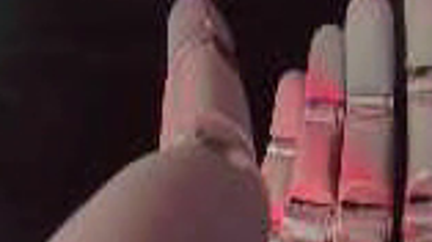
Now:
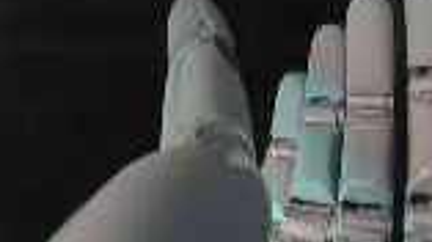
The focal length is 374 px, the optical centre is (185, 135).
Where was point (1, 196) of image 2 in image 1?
[30, 200]
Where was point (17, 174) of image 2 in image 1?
[47, 178]
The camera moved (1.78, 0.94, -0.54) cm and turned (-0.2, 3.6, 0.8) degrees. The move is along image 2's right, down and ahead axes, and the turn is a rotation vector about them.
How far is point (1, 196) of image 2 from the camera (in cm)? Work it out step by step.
In image 1: (30, 200)
Lens distortion: too large to triangulate
Depth by eye ≈ 78.2 cm
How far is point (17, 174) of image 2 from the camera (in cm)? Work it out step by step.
In image 1: (47, 178)
Lens distortion: too large to triangulate
Depth by eye ≈ 78.2 cm
